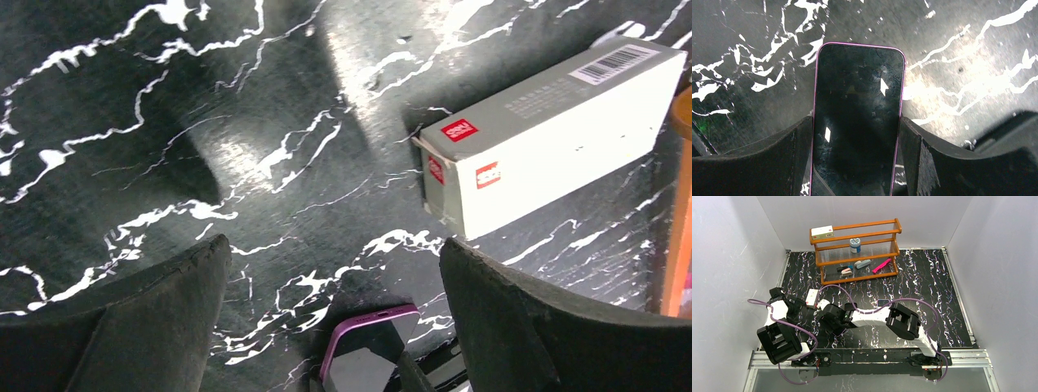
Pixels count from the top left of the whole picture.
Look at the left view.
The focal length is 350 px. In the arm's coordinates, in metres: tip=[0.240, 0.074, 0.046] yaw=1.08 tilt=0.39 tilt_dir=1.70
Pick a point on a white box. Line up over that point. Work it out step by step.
White box: pixel (555, 138)
Where the gripper would land: (314, 198)
Error right in the image ≈ 0.099 m
Error up in the image ≈ 0.034 m
Image right, in the arm's axes = (cos(yaw), sin(yaw)) = (cos(1.08), sin(1.08)) = (0.471, 0.882)
Image up, in the arm's axes = (-sin(yaw), cos(yaw)) = (-0.882, 0.471)
Move = error right * image right + error up * image up = 0.099 * (0.471, 0.882) + 0.034 * (-0.882, 0.471) = (0.017, 0.103) m
Goal = tip + move = (0.240, 0.074) + (0.017, 0.103) = (0.257, 0.177) m
Distance to move = sqrt(0.017^2 + 0.103^2) = 0.104 m
Lined up before moving (within 0.02 m)? 0.104 >= 0.02, so no
